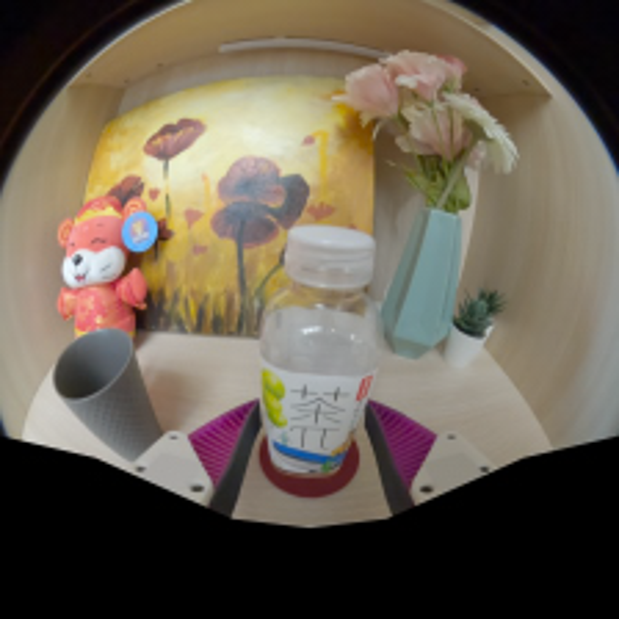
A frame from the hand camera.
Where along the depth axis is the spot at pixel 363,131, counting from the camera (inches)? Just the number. 10.2
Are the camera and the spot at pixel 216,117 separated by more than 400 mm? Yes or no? No.
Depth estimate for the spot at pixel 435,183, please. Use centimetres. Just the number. 22.6
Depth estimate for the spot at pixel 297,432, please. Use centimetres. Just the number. 12.8
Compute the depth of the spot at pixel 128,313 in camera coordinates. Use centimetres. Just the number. 25.6
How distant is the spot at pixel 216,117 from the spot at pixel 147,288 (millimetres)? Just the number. 270
